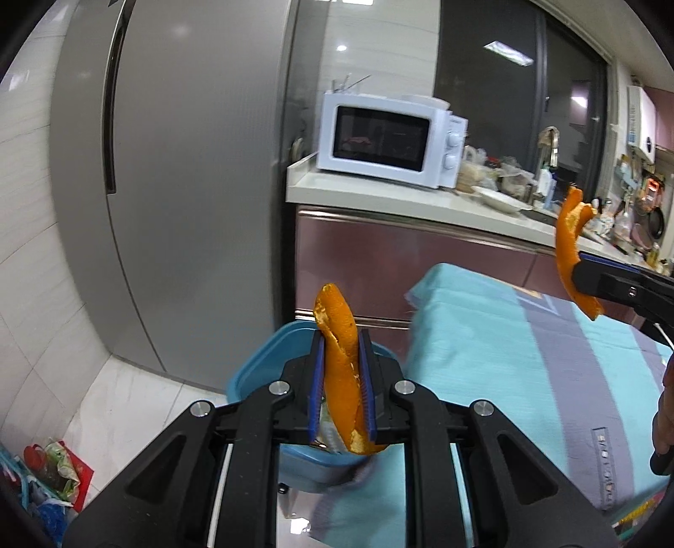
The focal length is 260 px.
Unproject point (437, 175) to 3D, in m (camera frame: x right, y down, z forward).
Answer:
(0.289, -0.285, 0.697)

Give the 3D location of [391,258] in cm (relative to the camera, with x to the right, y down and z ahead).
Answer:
(13.6, -3.7, 67.7)

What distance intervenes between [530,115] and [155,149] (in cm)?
172.3

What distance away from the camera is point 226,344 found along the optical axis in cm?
74.7

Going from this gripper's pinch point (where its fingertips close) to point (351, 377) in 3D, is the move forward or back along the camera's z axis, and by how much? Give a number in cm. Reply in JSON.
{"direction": "back", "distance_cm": 3.0}

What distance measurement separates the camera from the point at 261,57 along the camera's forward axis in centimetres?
36.8

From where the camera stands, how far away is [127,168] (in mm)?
467

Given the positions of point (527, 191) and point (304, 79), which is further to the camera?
point (527, 191)

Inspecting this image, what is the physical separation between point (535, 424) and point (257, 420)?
0.31 metres

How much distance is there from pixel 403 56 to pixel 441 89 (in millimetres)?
270

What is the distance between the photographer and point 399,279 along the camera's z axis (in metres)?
0.71

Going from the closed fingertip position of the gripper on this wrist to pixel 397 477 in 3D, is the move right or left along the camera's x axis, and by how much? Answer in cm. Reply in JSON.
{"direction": "right", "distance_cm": 4.9}

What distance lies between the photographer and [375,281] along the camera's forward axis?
71.5 centimetres

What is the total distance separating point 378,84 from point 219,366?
128.5cm

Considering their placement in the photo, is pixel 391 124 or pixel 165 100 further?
pixel 391 124

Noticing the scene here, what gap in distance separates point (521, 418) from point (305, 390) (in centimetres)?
28.2

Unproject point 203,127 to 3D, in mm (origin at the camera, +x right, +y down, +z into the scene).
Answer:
(-292, -310, 439)

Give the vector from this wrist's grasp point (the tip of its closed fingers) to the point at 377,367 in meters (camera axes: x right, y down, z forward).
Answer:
(0.014, 0.001, -0.039)

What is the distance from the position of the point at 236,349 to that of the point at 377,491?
0.70m

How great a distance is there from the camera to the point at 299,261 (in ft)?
2.28

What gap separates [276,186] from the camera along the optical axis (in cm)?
53.7

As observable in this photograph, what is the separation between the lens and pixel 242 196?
52.1 cm

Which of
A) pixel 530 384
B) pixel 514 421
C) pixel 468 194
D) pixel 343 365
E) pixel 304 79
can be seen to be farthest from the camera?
pixel 468 194

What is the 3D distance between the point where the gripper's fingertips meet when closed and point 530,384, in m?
0.30

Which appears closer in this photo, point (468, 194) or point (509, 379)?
point (509, 379)

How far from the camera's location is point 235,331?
0.71m

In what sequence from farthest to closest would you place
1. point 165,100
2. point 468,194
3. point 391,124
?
point 468,194
point 391,124
point 165,100
